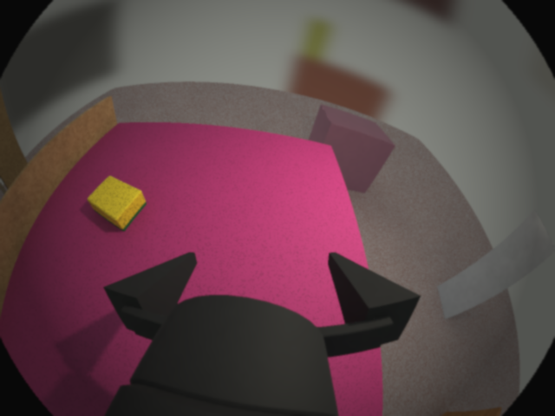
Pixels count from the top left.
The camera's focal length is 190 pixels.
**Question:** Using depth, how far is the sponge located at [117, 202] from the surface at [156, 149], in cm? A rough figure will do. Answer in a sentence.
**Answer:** The distance of the sponge located at [117, 202] from the surface at [156, 149] is about 20 cm.

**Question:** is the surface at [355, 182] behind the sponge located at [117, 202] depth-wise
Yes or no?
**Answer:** yes

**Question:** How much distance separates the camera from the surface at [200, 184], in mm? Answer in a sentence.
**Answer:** Seen from the camera, the surface at [200, 184] lies at a depth of 339 mm.

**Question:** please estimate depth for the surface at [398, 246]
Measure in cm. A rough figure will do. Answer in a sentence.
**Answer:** In camera coordinates, the surface at [398, 246] has a depth of 145 cm.

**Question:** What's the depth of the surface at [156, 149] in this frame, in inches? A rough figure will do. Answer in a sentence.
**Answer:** Relative to the camera, the surface at [156, 149] sits at a depth of 15 in.

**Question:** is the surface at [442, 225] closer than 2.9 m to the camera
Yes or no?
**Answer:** yes

